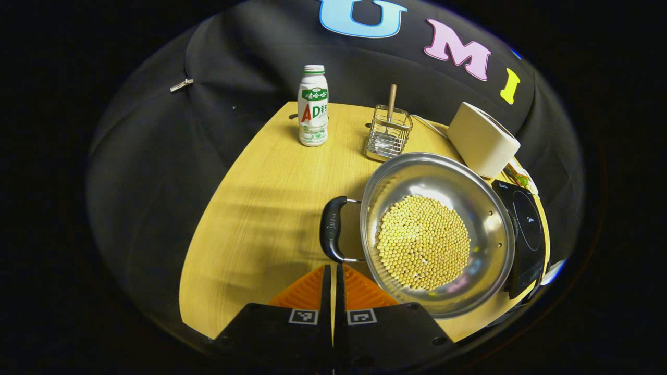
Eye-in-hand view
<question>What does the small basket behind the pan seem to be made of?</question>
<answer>It seems to be made of metal wire.</answer>
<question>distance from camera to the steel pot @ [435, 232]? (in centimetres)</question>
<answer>About 23.3 centimeters from the camera.</answer>
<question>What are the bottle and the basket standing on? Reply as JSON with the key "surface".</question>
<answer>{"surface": "light wooden table"}</answer>
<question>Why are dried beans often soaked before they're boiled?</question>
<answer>So they cook faster and more evenly</answer>
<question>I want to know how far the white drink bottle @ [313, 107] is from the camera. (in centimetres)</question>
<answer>The white drink bottle @ [313, 107] sits about 26.0 centimeters away.</answer>
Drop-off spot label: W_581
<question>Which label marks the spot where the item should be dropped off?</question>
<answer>The item should go to the spot labelled W_581.</answer>
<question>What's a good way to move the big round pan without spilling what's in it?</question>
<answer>Grip the handle and keep it level</answer>
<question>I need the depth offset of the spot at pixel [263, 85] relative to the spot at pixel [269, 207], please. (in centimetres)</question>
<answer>Around 21.5 centimeters, I think.</answer>
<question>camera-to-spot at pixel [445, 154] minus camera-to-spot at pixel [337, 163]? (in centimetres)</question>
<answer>8.0 centimeters more distance.</answer>
